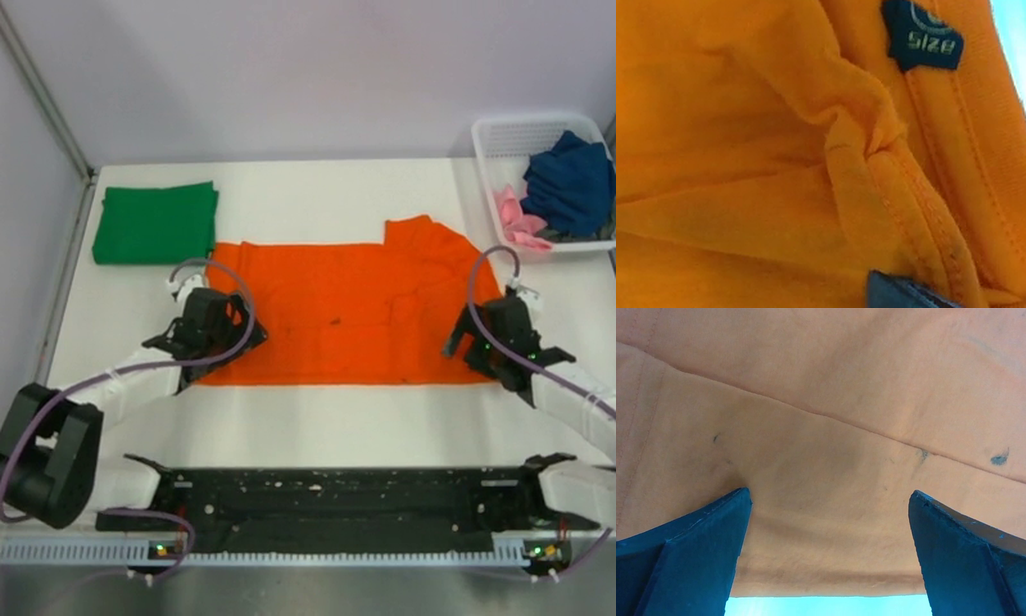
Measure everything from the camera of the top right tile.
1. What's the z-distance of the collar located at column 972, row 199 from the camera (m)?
0.141 meters
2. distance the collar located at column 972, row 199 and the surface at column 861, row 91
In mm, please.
36 millimeters
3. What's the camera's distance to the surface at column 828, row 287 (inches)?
5.9 inches
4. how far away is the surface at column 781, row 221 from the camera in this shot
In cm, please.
14.4 centimeters
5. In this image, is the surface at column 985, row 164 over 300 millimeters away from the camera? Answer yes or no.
no
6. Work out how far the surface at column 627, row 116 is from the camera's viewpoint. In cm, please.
14.7 centimeters
